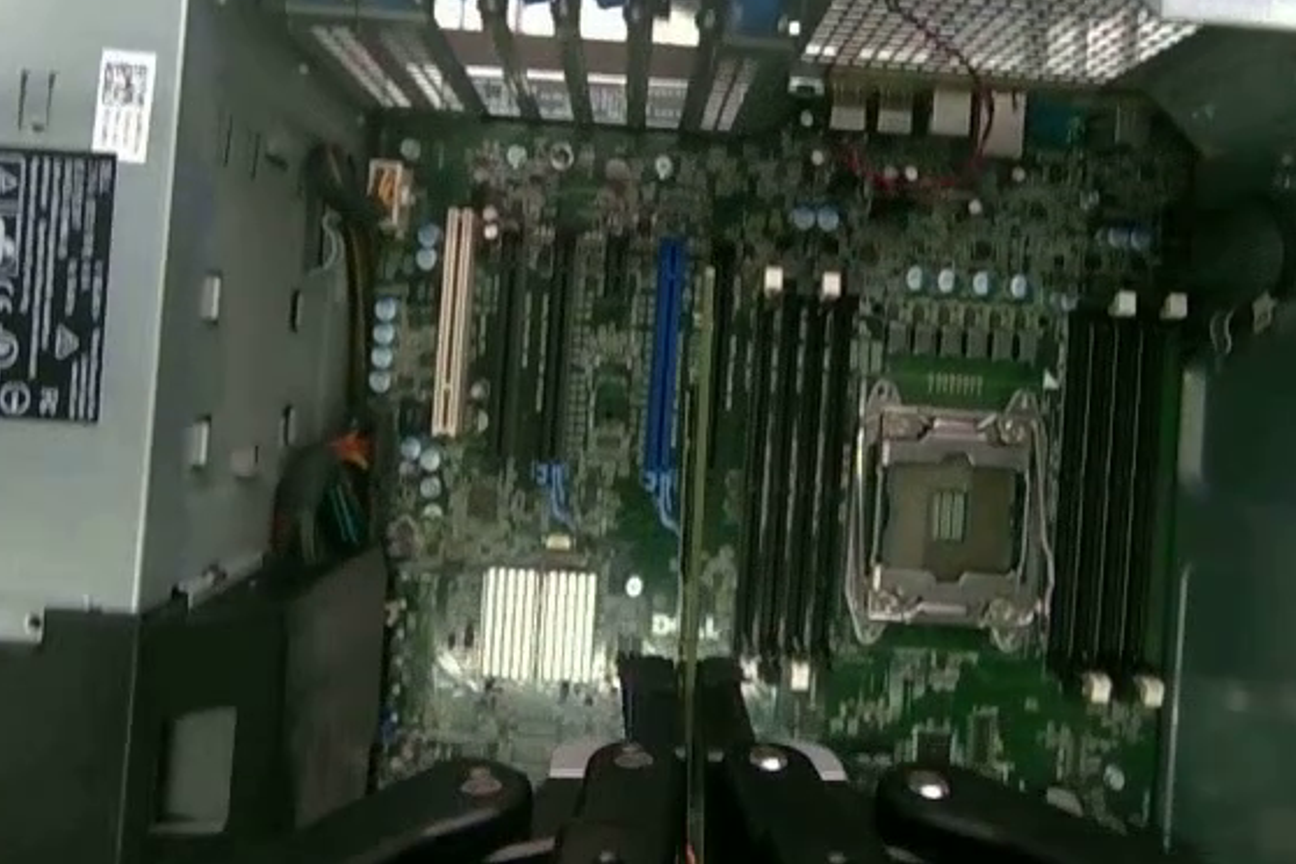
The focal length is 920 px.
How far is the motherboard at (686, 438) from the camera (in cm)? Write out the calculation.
Physical span ≈ 30.7 cm
Opposite edges: (381, 424), (1163, 462)
Span in the image = √((1163 − 381)² + (462 − 424)²) = 783 px
Distance = focal length × physical span / span in the image = 920 × 30.7 / 783 = 36.1 cm
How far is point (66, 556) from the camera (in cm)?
21.2
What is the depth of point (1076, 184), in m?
0.36
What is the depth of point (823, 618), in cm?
35.6
